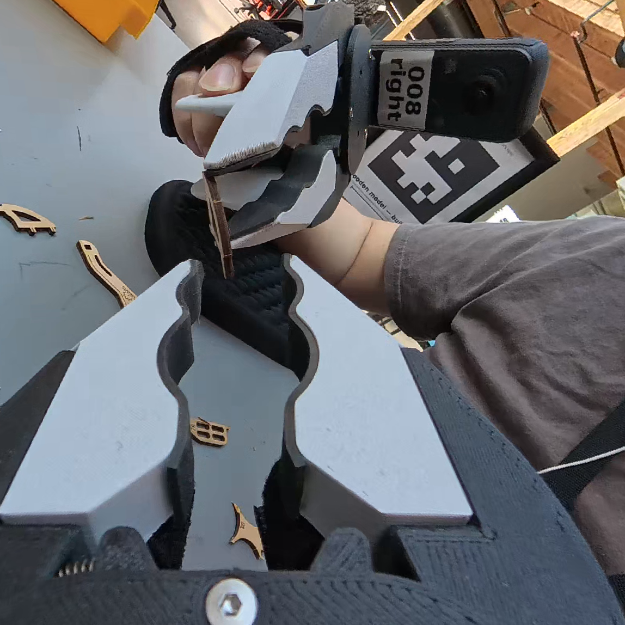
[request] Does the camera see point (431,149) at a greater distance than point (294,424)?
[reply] Yes.
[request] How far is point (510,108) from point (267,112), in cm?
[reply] 13.5
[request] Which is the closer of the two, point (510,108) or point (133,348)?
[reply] point (133,348)
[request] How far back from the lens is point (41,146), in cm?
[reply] 24.2
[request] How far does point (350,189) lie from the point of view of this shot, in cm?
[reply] 83.0
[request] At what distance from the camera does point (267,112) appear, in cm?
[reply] 14.7
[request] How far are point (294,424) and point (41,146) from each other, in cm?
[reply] 26.0
